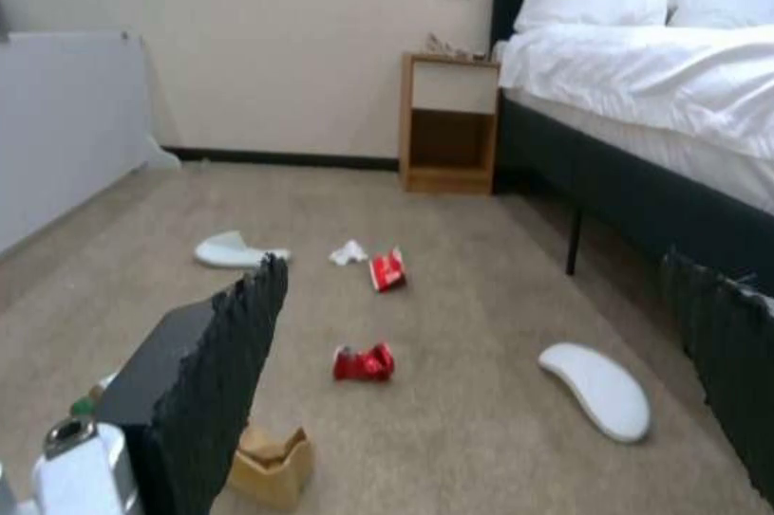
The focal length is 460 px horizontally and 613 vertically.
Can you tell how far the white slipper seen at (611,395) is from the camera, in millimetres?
886 millimetres
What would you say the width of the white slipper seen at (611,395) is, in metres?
0.107 metres
